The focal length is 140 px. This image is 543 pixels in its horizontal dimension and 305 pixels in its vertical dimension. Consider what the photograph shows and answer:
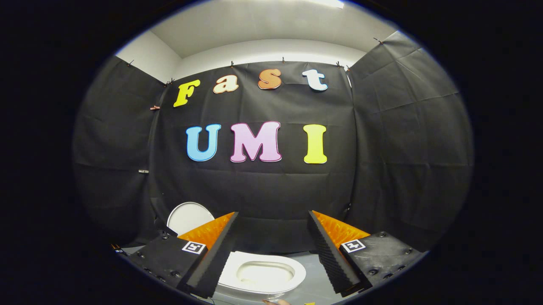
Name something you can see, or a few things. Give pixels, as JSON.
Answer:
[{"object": "black cloth wall", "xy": [407, 140]}, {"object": "toilet lid", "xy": [186, 217]}, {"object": "floor", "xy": [314, 283]}]

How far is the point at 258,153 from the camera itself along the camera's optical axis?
909mm

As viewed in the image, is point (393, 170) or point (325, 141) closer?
point (393, 170)

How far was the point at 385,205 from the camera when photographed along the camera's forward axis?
58.5 cm

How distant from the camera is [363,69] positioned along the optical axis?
2.346 feet

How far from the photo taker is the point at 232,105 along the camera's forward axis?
3.217ft

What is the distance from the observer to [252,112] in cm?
95.5

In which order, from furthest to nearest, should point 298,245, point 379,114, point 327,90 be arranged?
point 327,90 > point 298,245 > point 379,114

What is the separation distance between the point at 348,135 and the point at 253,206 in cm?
86.2

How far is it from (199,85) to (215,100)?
371 mm

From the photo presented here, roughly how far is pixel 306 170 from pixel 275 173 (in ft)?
0.65

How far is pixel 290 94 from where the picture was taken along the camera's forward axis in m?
0.96

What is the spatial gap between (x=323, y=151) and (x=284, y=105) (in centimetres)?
46.9

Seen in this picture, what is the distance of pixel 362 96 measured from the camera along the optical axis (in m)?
0.78

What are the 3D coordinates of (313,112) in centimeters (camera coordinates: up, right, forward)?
(37.3, 26.7, 91.3)

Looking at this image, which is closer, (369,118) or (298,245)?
(369,118)

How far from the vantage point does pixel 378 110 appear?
26.46 inches

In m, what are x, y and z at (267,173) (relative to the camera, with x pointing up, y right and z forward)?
(-0.114, -0.052, 0.881)
